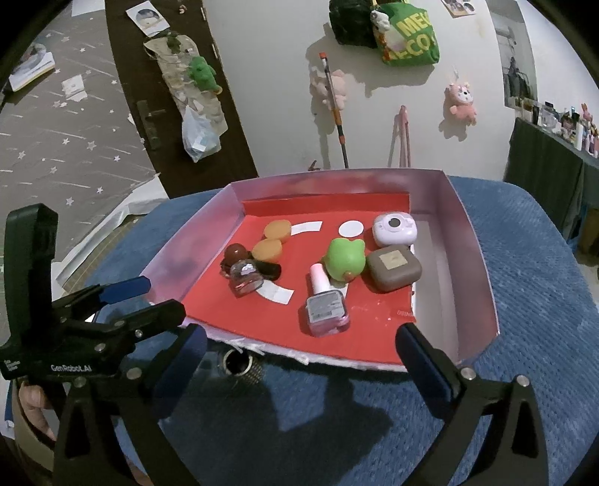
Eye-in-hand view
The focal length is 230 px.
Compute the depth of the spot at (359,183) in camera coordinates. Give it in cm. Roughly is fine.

29 cm.

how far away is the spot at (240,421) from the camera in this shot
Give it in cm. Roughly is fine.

15 cm.

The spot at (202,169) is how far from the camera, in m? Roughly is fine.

1.14 m.

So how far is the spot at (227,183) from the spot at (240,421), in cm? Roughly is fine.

144 cm.

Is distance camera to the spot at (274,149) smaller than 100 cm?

No.

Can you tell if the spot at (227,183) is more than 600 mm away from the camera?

Yes.

